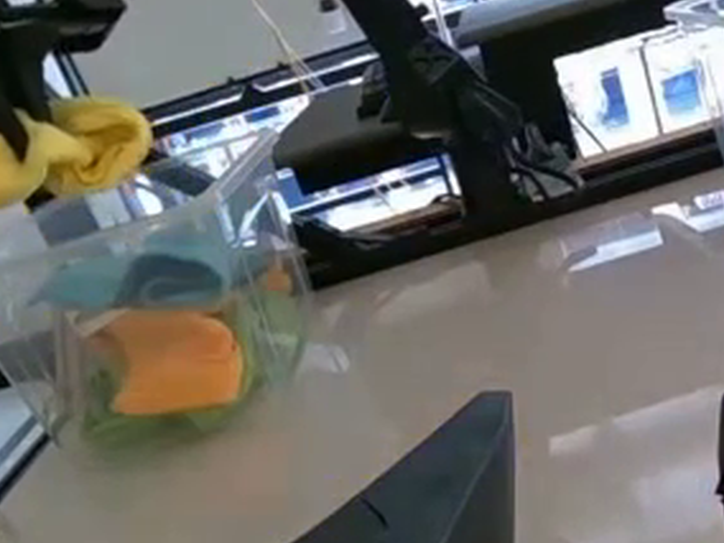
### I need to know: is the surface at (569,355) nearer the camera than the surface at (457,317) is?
Yes

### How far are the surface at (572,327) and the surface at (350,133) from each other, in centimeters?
Approximately 51.5 centimeters.

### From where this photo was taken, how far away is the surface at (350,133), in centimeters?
It's about 98.0 centimeters away.

